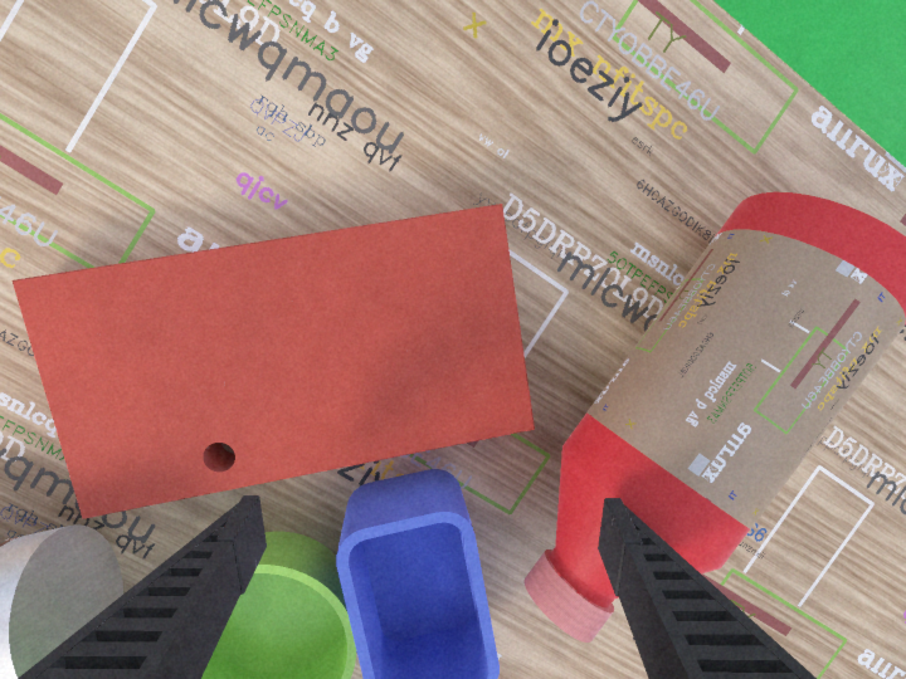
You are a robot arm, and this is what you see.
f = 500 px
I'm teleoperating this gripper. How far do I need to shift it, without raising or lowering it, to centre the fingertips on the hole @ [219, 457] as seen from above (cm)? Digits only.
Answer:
7.4
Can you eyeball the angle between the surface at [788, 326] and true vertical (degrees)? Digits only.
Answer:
63
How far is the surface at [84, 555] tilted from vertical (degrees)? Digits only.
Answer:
0
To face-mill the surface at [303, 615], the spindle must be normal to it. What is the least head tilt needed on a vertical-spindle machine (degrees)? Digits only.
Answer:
0
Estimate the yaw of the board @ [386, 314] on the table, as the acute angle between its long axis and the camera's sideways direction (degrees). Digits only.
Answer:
9
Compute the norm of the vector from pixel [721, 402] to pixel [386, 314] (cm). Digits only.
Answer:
11.0
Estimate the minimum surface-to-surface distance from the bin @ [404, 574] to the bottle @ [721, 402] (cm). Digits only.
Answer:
1.5
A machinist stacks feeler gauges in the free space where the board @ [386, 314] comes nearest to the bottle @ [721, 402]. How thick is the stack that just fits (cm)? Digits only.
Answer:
1.2
